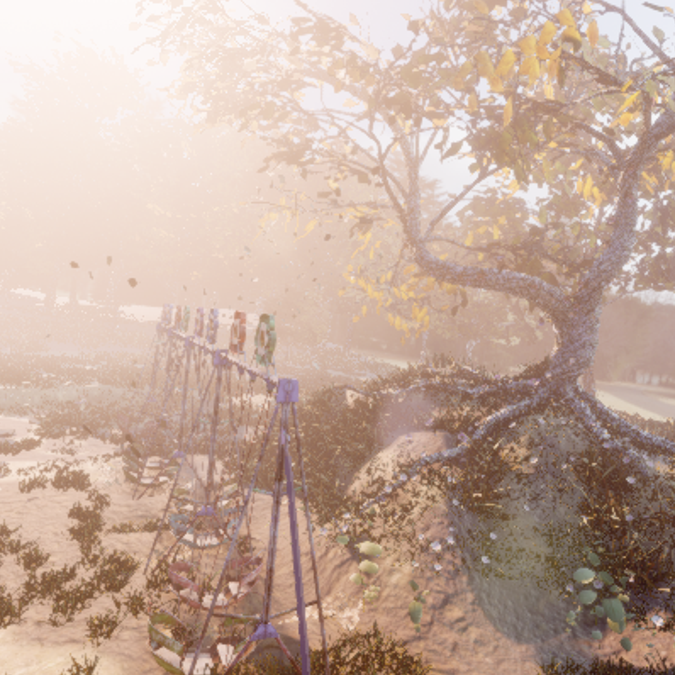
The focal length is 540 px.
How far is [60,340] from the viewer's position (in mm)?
64703

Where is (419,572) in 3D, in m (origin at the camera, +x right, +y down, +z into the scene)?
(2.34, 6.62, 15.74)

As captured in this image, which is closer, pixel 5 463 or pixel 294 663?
pixel 294 663

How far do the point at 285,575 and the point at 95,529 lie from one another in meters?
6.41

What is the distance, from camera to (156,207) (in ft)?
242

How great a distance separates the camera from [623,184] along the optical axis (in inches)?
892

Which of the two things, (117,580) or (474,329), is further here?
(474,329)

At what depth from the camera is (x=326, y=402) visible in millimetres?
24660

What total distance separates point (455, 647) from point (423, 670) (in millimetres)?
1945

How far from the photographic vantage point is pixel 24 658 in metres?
11.2

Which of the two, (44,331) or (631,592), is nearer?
(631,592)

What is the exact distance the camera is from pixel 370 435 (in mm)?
23133

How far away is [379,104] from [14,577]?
19.0 meters

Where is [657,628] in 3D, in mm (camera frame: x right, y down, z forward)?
(8110, 7332, 14171)

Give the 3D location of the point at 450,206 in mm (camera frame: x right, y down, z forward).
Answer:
(5660, -6655, 26994)

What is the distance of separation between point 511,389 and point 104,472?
59.6 ft

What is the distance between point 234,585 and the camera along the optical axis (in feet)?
47.4

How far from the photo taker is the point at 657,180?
3823 cm

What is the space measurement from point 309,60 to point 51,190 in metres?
59.9

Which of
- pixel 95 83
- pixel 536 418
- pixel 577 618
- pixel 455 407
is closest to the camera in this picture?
pixel 577 618

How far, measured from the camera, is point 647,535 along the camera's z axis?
1648 cm

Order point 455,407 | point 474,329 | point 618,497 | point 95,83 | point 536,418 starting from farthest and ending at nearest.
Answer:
1. point 95,83
2. point 474,329
3. point 455,407
4. point 536,418
5. point 618,497

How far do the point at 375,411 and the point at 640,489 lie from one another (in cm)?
993
